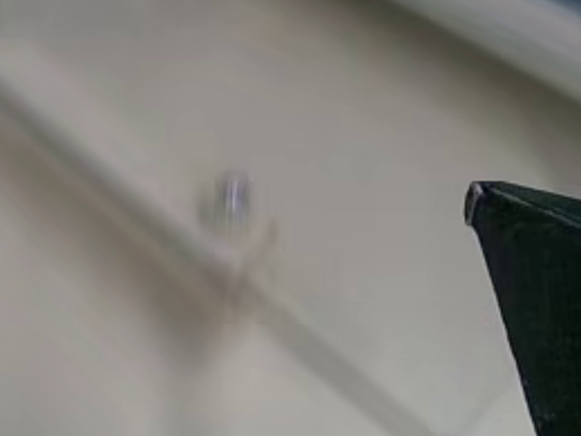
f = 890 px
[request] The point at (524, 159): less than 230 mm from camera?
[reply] No.
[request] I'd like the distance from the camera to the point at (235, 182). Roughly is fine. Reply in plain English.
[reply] 270 mm, roughly.
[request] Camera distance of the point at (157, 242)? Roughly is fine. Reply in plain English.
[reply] The depth is 268 mm.
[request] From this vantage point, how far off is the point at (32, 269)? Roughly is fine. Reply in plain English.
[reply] I'd say 265 mm.
